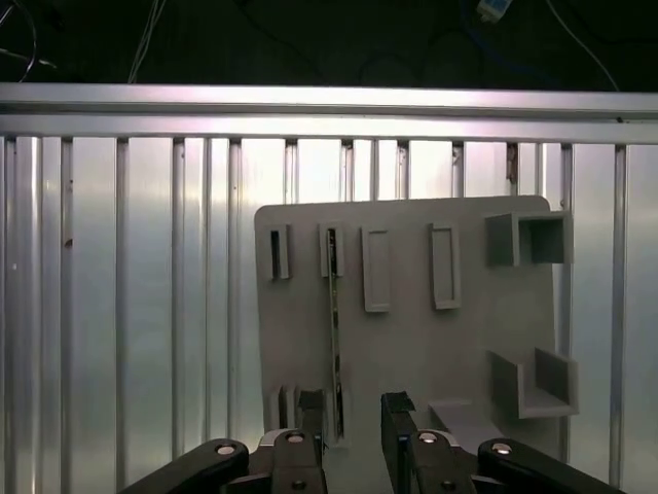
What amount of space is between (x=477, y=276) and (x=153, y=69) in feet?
3.71

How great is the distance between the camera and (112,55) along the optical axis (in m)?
1.10

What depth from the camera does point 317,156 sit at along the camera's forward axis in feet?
0.95

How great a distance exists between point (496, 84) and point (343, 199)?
3.412ft

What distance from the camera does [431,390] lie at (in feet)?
0.93

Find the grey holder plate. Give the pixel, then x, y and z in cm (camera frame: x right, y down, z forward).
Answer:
(410, 349), at (5.7, 6.8, 28.3)

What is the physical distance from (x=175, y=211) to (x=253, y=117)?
87mm

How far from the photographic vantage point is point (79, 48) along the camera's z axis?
1103 mm

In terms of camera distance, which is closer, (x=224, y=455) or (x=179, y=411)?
(x=224, y=455)

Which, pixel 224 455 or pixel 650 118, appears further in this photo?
pixel 650 118

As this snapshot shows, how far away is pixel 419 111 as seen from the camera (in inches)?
11.52

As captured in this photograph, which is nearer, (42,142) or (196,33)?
(42,142)

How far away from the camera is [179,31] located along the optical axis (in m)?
1.10

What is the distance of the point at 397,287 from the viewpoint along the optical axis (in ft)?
0.93

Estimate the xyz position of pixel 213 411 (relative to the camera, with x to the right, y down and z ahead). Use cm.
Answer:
(-8.3, 11.4, 29.0)

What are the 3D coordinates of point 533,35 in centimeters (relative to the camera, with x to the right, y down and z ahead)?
(57.0, -60.4, 112.2)

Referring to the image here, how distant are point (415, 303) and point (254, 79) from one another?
3.289 feet

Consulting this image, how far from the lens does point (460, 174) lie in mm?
293
